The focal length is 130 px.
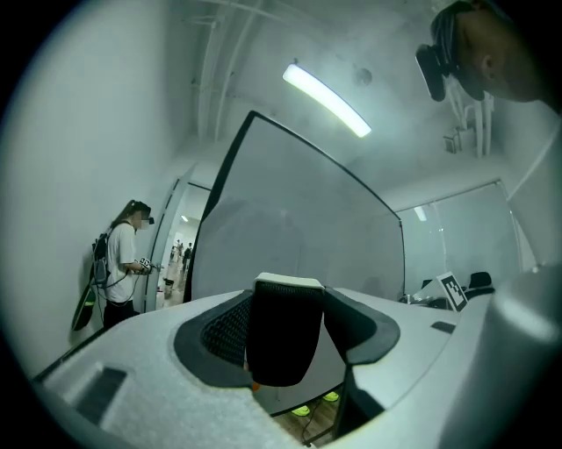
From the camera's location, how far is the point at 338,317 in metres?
0.071

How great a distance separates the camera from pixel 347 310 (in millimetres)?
64

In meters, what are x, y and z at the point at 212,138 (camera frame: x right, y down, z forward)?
(-1.444, -1.746, 2.213)

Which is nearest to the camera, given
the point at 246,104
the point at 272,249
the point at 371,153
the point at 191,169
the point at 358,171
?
the point at 272,249

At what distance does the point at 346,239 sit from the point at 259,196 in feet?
1.054

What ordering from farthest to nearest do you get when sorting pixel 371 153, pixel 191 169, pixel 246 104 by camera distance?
pixel 371 153 → pixel 191 169 → pixel 246 104

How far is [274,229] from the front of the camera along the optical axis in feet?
0.932

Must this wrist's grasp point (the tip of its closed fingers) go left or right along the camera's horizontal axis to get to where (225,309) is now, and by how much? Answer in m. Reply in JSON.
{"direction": "left", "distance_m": 0.040}

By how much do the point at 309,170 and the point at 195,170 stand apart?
2488 millimetres

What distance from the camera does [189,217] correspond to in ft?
6.572

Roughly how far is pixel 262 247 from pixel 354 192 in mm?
470

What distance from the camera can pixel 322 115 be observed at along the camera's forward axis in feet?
6.005

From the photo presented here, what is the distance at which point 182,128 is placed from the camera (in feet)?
5.482

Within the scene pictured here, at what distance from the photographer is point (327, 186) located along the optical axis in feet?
1.435

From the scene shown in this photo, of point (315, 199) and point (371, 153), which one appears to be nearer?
point (315, 199)

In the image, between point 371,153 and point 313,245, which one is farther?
point 371,153

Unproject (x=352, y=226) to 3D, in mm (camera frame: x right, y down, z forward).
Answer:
(254, 9, 466)

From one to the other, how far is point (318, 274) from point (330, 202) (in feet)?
0.768

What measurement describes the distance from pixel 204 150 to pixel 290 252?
2855 mm

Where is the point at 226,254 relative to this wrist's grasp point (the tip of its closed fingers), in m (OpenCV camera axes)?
(-0.116, 0.004, 0.124)

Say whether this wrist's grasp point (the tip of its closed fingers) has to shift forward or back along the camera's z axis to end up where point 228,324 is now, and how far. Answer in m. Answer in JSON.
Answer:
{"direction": "back", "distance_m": 0.052}

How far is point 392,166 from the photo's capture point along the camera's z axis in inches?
81.55

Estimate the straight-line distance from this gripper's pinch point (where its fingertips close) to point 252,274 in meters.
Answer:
0.166

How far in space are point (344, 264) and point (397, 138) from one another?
2.924 metres

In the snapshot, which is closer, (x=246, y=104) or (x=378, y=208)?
(x=378, y=208)

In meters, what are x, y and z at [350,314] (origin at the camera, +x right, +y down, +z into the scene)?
(0.036, 0.050, 0.060)

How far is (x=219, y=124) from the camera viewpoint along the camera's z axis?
1917mm
